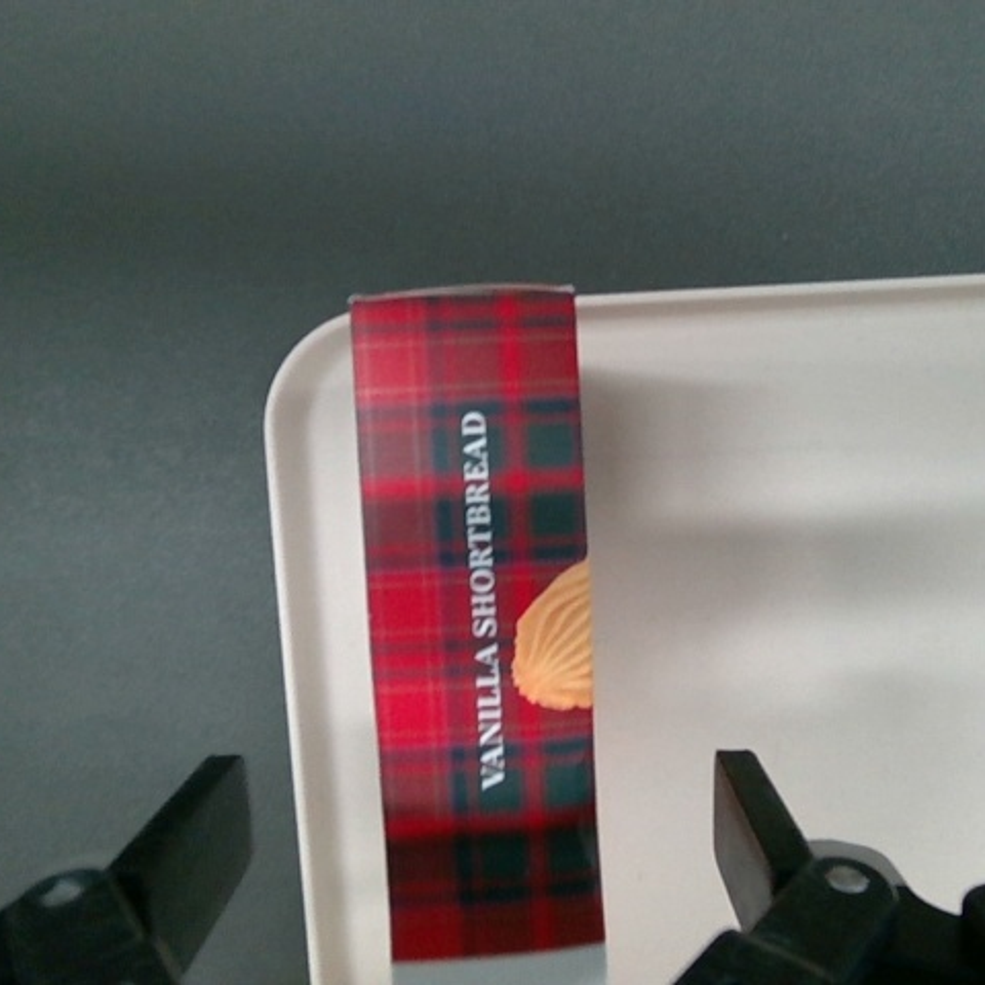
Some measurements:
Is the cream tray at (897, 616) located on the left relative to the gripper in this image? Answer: No.
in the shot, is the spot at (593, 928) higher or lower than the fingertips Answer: In the shot, the spot at (593, 928) appears lower than the fingertips.
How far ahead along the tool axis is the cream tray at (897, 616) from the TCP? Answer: Around 8.5cm to go.
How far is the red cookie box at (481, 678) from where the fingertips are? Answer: 3.7cm.
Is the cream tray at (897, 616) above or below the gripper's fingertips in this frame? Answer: In the frame, the cream tray at (897, 616) is above the gripper's fingertips.
